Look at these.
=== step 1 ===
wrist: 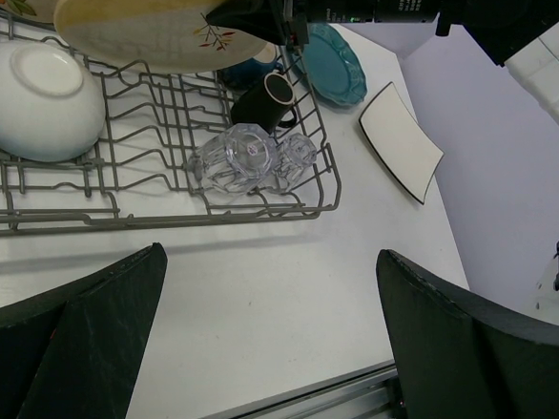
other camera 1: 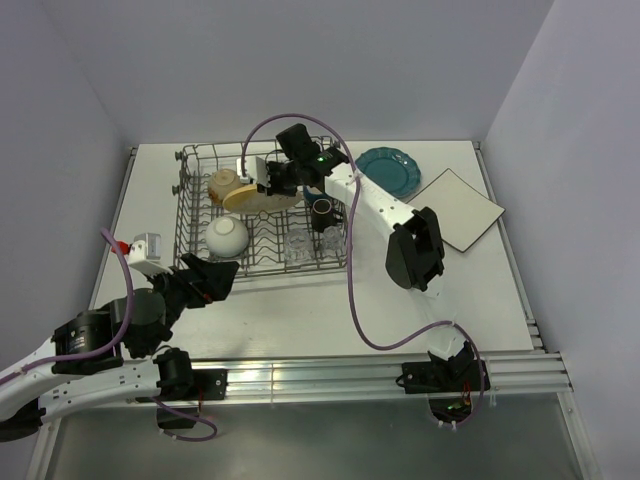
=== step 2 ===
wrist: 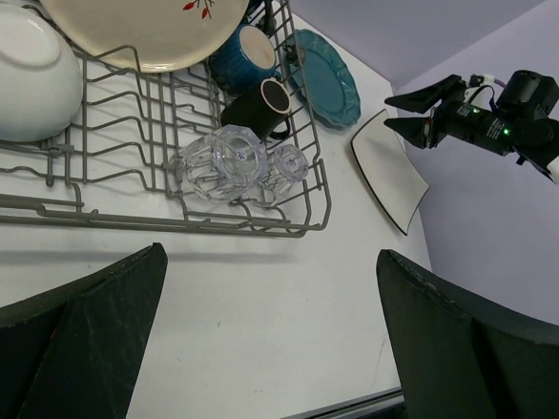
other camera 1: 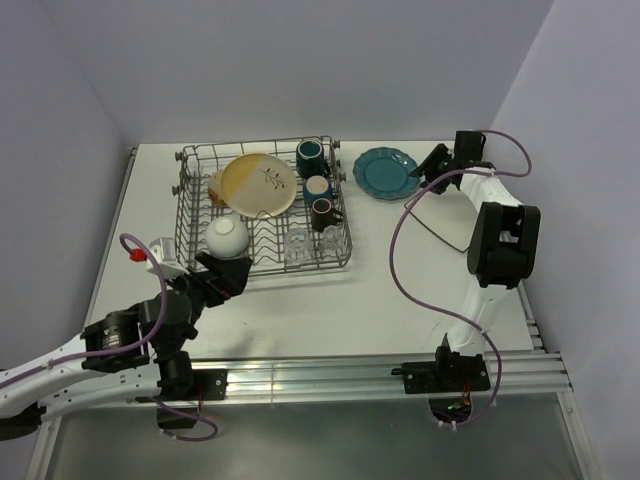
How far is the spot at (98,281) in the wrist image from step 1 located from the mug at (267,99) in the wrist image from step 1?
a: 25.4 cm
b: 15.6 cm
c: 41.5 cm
c
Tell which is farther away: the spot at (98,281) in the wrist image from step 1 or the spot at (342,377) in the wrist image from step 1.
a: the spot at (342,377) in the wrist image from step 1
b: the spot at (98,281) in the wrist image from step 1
a
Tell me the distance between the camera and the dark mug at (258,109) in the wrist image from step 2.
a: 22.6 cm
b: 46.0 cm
b
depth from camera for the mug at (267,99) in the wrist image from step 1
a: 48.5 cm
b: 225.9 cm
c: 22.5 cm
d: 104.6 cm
a
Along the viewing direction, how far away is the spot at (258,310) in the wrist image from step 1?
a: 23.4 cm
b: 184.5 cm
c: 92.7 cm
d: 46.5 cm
d
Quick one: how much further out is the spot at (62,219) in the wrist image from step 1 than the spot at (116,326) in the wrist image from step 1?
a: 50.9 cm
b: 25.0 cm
b
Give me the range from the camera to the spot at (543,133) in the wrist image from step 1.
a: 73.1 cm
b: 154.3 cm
a
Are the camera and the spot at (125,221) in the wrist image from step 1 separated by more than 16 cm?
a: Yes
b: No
a
